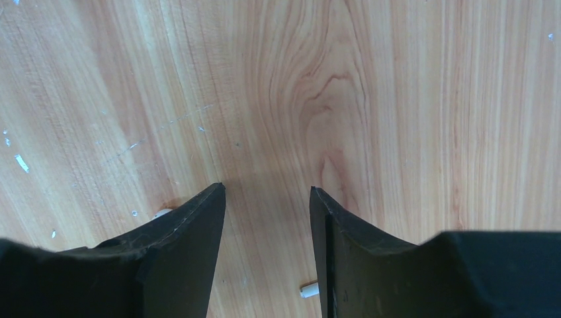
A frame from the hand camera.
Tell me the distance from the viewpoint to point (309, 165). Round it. roughly 16 centimeters
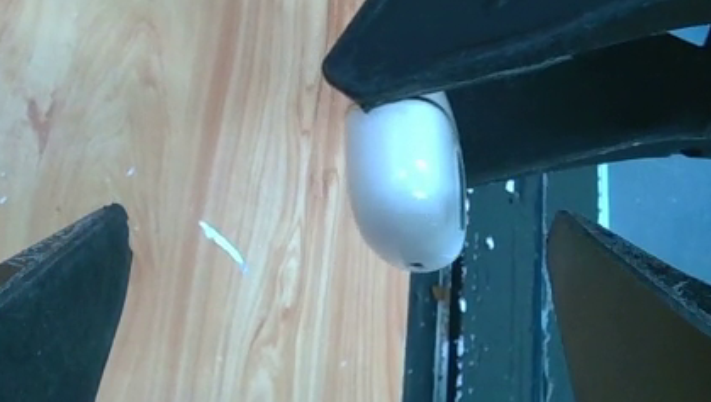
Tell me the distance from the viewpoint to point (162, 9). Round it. roughly 35 centimeters
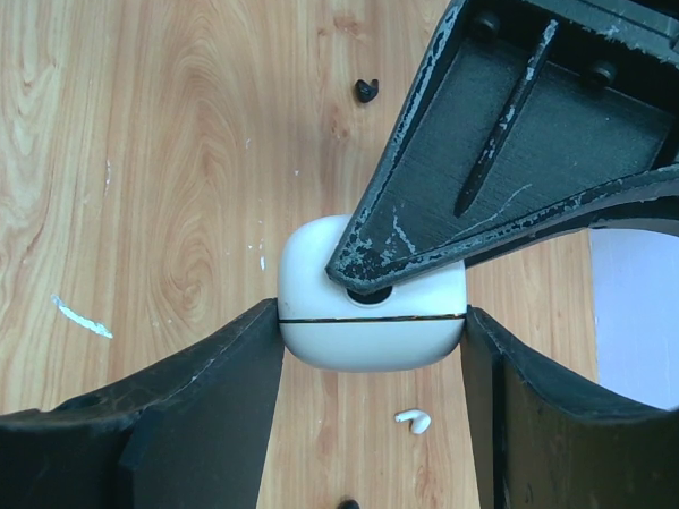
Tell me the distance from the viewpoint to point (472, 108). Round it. roughly 12 centimeters
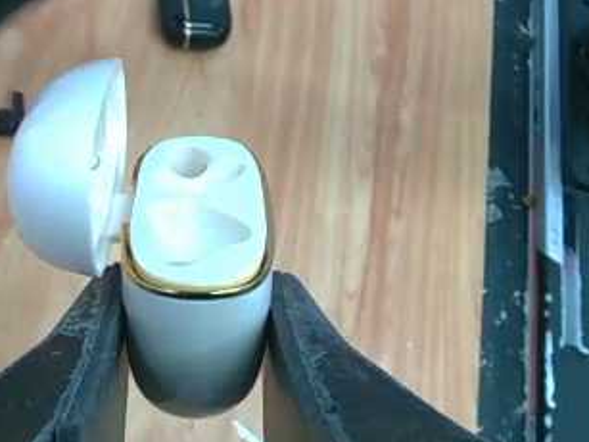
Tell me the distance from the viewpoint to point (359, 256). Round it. roughly 47 centimeters
